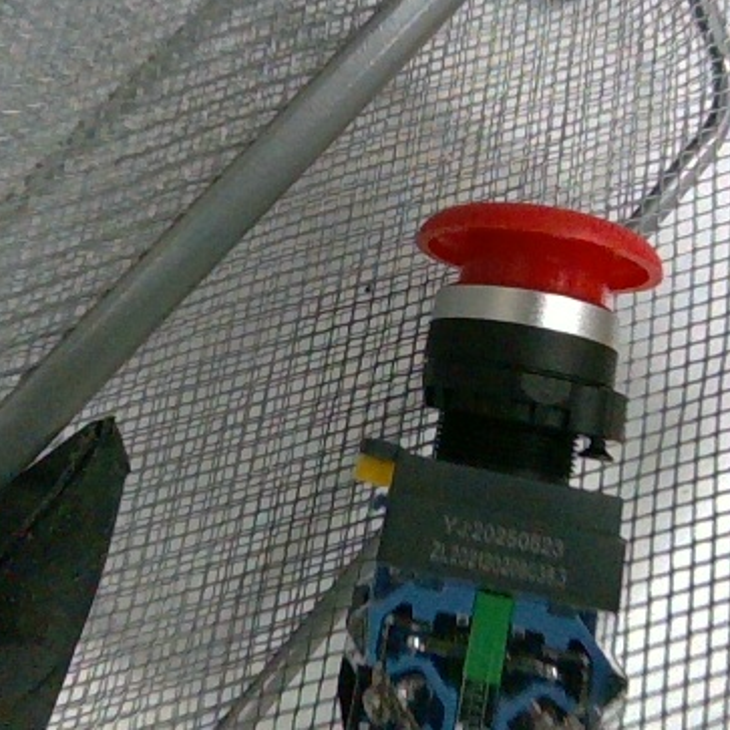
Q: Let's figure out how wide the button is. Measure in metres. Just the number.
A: 0.012
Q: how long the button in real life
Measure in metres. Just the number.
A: 0.034
